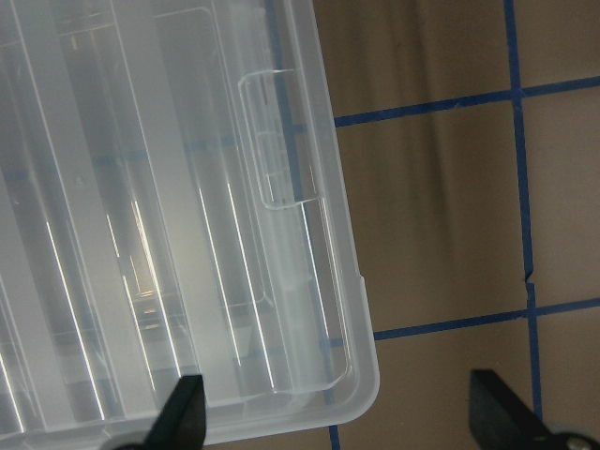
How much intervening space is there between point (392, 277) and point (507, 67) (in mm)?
248

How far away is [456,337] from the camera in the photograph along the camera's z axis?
49.4cm

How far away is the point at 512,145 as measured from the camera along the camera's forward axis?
45.8 cm

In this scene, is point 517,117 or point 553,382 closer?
point 517,117

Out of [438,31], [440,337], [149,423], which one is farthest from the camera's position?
[440,337]

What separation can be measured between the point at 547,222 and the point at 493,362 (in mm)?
169

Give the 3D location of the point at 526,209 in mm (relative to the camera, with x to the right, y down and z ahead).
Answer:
(242, -17, 469)

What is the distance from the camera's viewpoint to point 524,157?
1.509ft

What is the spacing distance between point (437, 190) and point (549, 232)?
0.13 metres

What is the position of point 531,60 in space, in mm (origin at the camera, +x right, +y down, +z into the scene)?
(234, -168, 443)

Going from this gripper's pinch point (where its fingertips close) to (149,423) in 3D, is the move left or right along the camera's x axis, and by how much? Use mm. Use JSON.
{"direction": "left", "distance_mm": 154}

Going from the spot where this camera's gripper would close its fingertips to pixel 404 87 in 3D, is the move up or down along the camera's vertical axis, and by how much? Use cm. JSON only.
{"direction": "up", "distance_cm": 19.8}

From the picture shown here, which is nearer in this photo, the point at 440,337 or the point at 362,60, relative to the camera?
the point at 362,60

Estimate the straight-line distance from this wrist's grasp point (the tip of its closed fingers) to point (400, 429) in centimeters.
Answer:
41.2

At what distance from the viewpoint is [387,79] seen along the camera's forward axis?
445 millimetres

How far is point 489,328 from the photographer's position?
19.40 inches

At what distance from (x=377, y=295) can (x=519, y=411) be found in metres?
0.37

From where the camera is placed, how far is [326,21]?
0.43 meters

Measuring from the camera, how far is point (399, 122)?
453 mm

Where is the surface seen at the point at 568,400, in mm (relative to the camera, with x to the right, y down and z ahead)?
(313, 207, 509)

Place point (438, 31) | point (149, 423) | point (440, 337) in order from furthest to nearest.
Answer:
point (440, 337), point (438, 31), point (149, 423)

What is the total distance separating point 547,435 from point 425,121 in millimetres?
384

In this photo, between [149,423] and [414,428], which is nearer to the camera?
[149,423]

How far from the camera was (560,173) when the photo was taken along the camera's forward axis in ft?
1.52

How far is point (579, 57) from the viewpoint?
443 millimetres

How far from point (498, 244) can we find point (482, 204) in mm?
48

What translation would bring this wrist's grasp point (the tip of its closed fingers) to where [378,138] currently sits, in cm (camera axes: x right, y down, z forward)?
(6.8, -14.8, 29.5)
